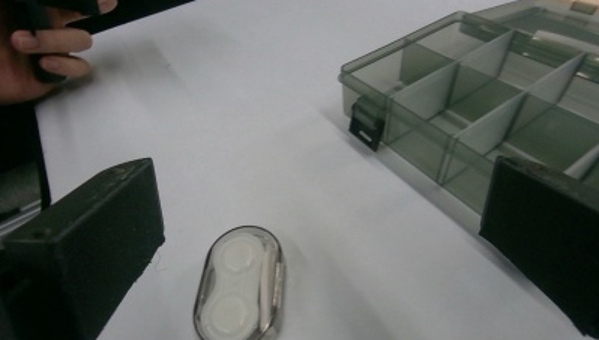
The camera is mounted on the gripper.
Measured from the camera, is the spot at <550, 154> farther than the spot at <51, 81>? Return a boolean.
false
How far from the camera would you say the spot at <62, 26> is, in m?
approximately 0.301 m
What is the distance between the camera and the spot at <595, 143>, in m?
approximately 0.174 m
